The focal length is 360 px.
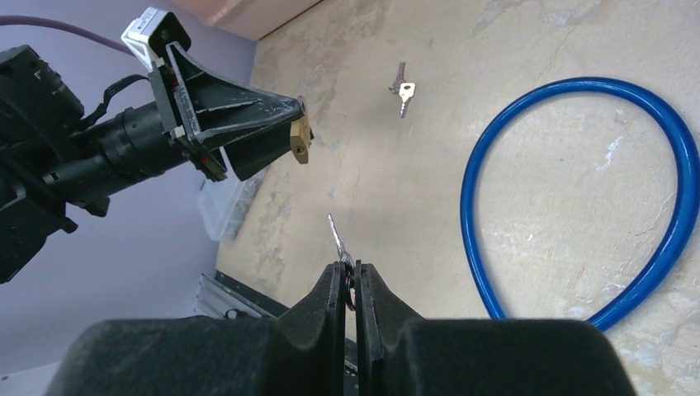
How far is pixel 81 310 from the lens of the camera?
0.639 m

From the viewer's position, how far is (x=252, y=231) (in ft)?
2.174

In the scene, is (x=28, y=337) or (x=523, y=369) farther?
(x=28, y=337)

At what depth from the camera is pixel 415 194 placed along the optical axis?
1.330 feet

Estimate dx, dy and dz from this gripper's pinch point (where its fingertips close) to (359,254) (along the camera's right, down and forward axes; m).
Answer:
(0.006, 0.039, 0.305)

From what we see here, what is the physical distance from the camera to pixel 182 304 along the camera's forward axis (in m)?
0.760

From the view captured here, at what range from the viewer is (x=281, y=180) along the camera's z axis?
61.7 centimetres

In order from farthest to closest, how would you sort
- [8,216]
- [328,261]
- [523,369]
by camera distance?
[328,261], [8,216], [523,369]

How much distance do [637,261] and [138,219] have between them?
75.6cm

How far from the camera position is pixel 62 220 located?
28.2 cm

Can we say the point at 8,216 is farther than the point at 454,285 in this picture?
No

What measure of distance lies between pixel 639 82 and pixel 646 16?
5.2 cm

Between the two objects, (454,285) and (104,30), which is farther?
(104,30)

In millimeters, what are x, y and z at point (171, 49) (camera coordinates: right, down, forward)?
(-150, -124, 288)

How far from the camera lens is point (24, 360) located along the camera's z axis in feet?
1.953

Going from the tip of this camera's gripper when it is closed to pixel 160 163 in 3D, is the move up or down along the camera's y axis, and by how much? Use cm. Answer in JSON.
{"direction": "up", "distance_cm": 5.9}

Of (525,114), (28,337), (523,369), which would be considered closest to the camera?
(523,369)

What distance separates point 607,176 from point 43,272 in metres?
0.802

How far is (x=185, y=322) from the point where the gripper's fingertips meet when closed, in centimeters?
11.7

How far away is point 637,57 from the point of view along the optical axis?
0.273 meters

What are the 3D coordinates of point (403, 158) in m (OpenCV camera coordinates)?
(0.055, -0.052, 0.426)

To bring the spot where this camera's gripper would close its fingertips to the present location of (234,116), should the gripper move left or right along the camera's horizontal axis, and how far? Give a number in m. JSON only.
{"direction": "left", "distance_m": 0.095}

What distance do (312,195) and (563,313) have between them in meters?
0.364

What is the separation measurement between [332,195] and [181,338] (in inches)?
18.83

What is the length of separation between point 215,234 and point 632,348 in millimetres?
637

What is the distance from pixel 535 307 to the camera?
0.298 metres

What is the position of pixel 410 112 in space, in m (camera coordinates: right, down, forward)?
(0.065, -0.108, 0.430)
